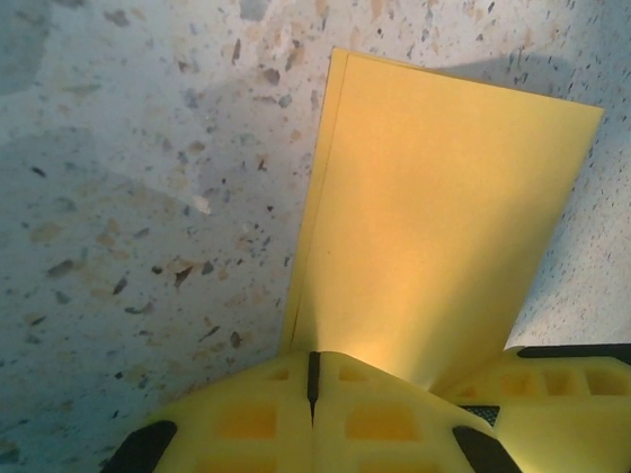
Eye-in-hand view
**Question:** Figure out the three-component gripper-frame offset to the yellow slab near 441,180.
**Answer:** right by 0.029 meters, up by 0.034 meters and forward by 0.025 meters

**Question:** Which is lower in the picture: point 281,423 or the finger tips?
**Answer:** point 281,423

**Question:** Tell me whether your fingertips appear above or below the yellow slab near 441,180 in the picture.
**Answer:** below

